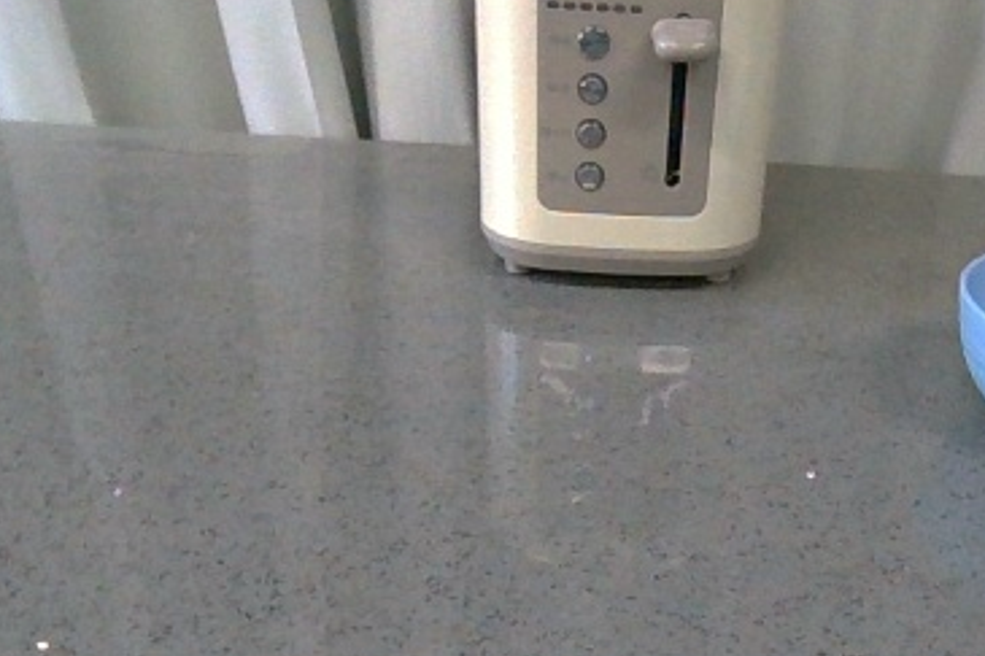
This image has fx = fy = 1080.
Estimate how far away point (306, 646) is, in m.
0.33
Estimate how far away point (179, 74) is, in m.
0.81
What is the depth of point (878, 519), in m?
0.39
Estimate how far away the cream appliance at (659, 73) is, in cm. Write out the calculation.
Physical span ≈ 14.1 cm
Edge pixels: (479, 66), (773, 79)
Span in pixels = √((773 − 479)² + (79 − 66)²) = 294 px
Distance = focal length × physical span / span in pixels = 1080 × 14.1 / 294 = 51.8 cm
